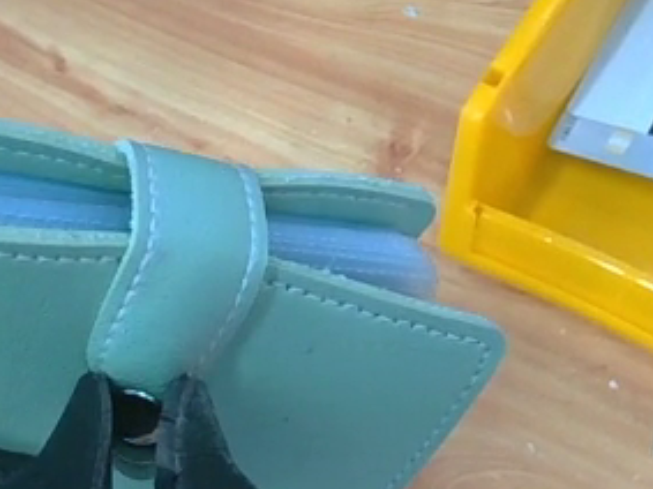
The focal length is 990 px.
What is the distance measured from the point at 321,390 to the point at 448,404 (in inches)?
0.89

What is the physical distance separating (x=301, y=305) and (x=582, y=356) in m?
0.29

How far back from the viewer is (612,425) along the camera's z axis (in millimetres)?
397

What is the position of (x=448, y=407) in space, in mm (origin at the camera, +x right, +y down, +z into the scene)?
(19, 26, 164)

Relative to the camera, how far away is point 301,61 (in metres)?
0.50

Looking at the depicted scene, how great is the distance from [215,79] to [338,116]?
73mm

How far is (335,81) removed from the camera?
0.49m

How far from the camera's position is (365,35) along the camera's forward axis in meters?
0.50

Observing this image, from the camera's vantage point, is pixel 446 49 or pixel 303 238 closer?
pixel 303 238

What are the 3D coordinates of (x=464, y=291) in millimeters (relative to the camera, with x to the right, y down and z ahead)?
(57, 21, 435)

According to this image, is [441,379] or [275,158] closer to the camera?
[441,379]

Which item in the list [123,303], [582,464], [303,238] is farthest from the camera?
[582,464]

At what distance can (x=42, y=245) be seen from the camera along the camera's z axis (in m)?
0.13

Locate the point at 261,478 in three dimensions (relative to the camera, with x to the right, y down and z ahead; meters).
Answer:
(-0.011, 0.039, 0.162)

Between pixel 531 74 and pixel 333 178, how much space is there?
25.6cm

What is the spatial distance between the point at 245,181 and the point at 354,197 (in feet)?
0.07

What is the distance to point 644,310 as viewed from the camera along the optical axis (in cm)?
37.2

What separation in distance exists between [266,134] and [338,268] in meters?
0.34

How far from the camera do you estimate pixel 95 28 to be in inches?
21.71

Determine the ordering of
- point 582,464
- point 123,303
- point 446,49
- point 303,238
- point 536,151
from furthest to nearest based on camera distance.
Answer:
point 446,49, point 536,151, point 582,464, point 303,238, point 123,303

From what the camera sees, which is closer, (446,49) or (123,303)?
(123,303)

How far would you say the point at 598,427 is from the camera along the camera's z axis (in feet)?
1.31

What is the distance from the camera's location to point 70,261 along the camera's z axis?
12.9cm
